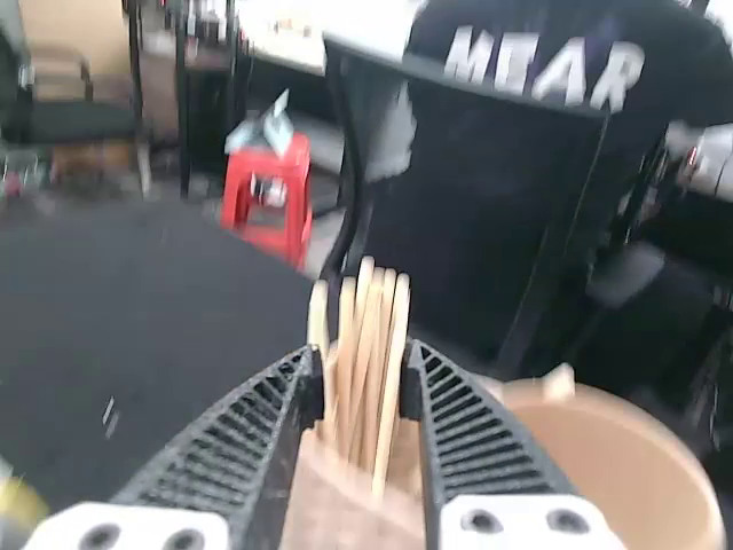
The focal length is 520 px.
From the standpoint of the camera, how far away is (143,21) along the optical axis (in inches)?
67.08

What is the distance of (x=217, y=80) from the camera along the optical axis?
5.753 ft

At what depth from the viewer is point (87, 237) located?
21.24 inches

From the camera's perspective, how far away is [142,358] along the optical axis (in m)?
0.407

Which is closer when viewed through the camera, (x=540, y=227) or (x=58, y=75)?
(x=540, y=227)

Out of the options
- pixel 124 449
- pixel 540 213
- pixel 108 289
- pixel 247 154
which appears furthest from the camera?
pixel 247 154

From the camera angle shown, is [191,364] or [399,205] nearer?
[191,364]

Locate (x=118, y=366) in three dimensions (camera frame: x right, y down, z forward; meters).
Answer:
(-0.184, 0.075, 0.398)

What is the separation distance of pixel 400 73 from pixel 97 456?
539mm

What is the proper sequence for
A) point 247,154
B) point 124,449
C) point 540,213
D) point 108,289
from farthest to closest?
point 247,154 → point 540,213 → point 108,289 → point 124,449

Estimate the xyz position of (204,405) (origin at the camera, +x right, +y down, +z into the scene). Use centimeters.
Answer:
(-11.2, 9.9, 37.5)

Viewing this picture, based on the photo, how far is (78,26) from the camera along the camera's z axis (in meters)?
1.730

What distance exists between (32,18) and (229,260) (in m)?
1.647

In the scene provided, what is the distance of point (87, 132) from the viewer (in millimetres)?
1467

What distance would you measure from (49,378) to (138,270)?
0.476 feet

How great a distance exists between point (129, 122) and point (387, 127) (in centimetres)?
114.8

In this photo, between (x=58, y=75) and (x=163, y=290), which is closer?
(x=163, y=290)

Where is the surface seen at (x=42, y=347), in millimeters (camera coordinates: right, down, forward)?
(-248, 63, 408)

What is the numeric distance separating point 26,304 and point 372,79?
476 mm

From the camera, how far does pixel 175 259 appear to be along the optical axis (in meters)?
0.525

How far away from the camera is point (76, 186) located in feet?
5.894

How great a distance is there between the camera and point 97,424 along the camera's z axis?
1.150 feet

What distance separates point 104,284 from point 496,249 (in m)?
0.474
